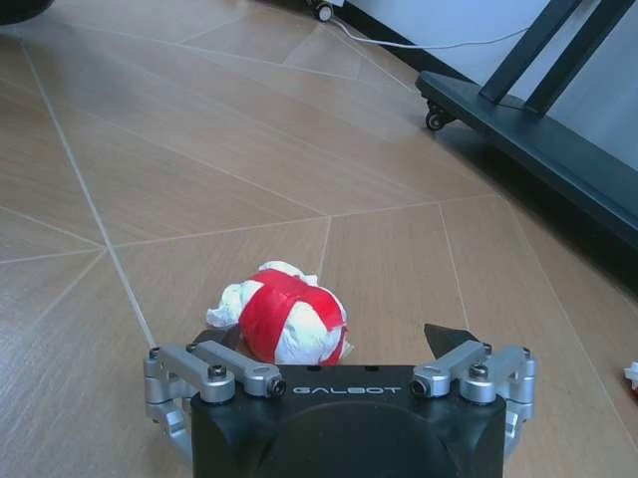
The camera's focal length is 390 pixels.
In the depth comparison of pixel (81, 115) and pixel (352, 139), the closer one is pixel (81, 115).
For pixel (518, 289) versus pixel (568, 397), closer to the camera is pixel (568, 397).
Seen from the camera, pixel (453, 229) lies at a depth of 46.9cm.
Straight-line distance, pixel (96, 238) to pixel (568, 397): 38.2cm.
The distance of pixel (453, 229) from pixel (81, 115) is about 40.9cm.
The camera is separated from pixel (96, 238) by 25.4cm.
